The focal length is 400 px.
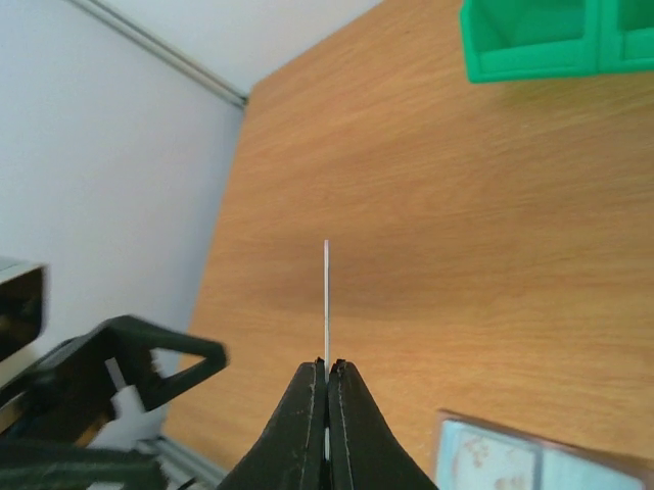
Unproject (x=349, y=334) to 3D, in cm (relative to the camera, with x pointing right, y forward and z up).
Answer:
(2.9, 44.6, -10.2)

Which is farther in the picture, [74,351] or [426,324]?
[426,324]

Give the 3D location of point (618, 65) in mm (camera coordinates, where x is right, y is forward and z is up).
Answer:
(225, 303, 134)

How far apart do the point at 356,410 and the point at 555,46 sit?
0.374 meters

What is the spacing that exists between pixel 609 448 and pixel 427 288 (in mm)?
183

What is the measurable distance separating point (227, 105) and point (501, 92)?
2.168ft

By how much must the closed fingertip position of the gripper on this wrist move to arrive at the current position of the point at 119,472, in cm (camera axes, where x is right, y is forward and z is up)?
(-8.3, 6.4, -5.8)

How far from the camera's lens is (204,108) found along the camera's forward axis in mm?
869

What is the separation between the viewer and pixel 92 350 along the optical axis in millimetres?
242

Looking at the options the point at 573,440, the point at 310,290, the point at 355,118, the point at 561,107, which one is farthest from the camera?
the point at 355,118

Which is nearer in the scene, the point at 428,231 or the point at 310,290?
the point at 428,231

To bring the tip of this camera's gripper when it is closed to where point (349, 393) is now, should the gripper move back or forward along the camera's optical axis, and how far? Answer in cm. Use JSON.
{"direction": "back", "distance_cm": 2.0}

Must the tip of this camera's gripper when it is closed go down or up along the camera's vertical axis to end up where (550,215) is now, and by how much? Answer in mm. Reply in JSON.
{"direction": "up", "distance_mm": 56}

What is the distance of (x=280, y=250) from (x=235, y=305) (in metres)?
0.122

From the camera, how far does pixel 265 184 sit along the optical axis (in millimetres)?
692

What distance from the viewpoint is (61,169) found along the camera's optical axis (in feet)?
2.207

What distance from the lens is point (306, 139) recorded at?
647mm

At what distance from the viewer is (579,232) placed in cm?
31.1

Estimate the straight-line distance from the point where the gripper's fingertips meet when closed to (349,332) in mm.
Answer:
359

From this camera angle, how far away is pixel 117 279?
2.357 ft

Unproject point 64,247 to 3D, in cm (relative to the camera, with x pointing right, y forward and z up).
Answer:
(-43.4, 66.7, -0.9)

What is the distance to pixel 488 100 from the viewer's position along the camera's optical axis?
41.4 cm

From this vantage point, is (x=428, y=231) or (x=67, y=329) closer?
(x=428, y=231)

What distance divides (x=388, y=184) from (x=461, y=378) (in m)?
0.234

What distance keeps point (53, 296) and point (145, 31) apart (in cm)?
52.2

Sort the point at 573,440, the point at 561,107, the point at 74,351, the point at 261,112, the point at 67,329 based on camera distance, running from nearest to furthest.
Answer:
the point at 74,351 → the point at 573,440 → the point at 561,107 → the point at 67,329 → the point at 261,112

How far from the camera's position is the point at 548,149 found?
0.352 m
